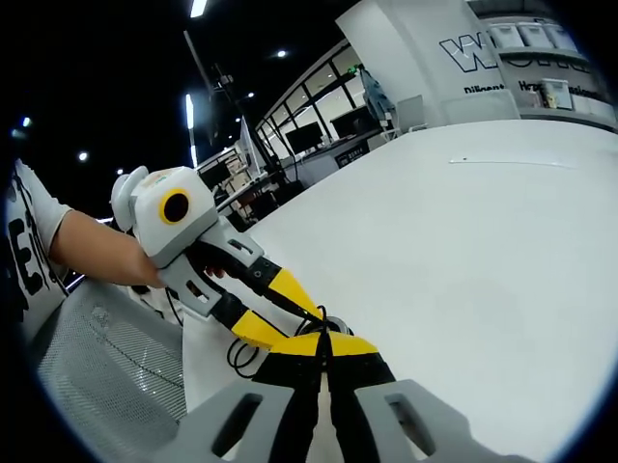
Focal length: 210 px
How far does the camera sit from pixel (376,274)?
About 19.0 centimeters
How far does the camera sit from pixel (252,252)?
About 16.4 centimeters
How far does the camera sit from pixel (338,144)?
About 211.3 centimeters
